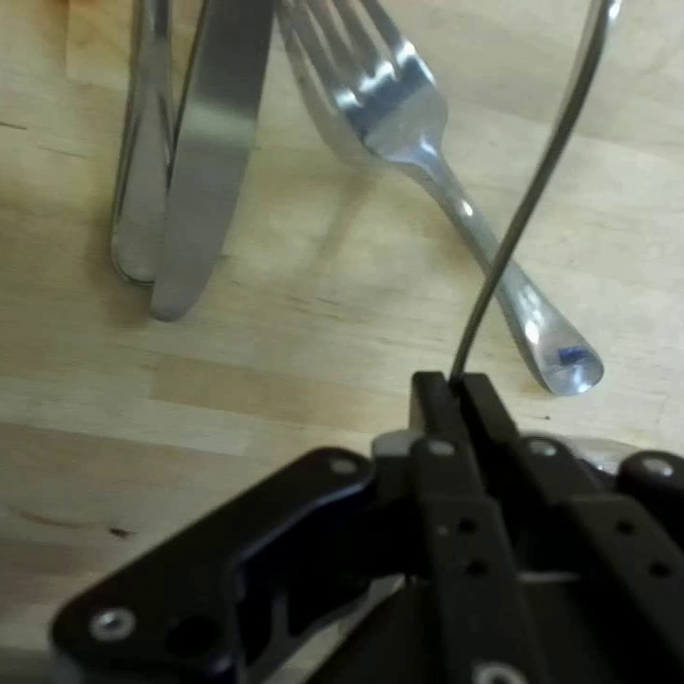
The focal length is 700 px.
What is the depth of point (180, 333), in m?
0.258
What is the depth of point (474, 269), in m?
0.252
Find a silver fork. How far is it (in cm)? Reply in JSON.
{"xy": [372, 96], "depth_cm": 20.3}
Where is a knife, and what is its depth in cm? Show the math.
Location: (220, 107)
Edge pixels: (174, 153), (246, 165)
Size in the image = √((246 - 174)² + (165 - 153)²) = 73 px
Physical size ≈ 2.2 cm
Distance from the camera = focal length × physical size / size in the image = 700 × 2.2 / 73 = 21.1 cm
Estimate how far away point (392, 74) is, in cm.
19.9
